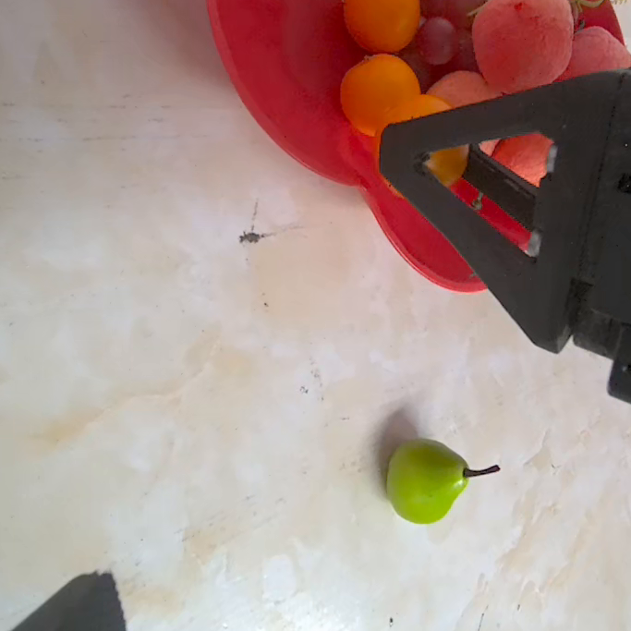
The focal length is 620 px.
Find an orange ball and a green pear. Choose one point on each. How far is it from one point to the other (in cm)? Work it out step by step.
Orange ball: at (383, 12), depth ≈ 25.3 cm
Green pear: at (427, 470), depth ≈ 24.8 cm
Difference in the image plane ≈ 17.4 cm
Depth difference = 25.3 − 24.8 = 0.5 cm
Total distance = √(difference in the image plane² + depth difference²) = √(17.4² + 0.5²) = 17.4 cm
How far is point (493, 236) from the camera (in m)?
0.17
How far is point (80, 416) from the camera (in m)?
0.19
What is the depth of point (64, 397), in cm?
18.8
